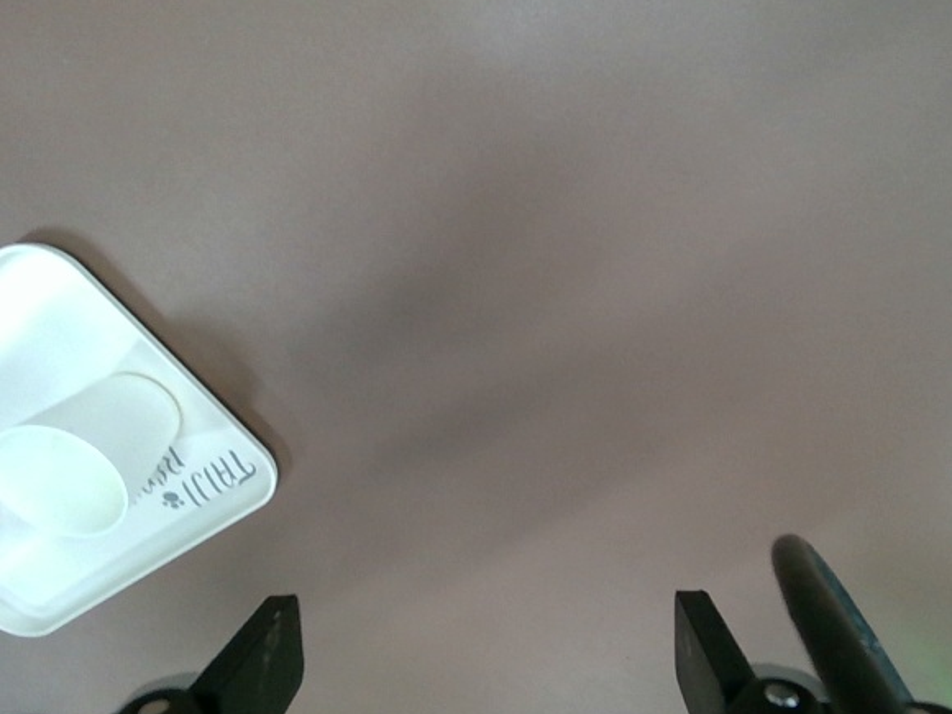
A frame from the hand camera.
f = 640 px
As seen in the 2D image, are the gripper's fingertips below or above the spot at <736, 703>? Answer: above
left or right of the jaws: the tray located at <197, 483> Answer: left
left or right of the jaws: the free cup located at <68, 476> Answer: left
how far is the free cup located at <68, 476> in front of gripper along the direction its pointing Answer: ~19.4 centimetres
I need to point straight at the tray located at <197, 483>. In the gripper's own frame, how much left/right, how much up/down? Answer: left: 22.3 centimetres, down: 5.4 centimetres
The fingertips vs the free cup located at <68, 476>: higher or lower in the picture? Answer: lower
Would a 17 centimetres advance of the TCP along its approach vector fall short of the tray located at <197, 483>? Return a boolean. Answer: true
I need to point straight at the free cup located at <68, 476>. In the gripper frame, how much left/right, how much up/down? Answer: left: 24.9 centimetres, down: 2.3 centimetres
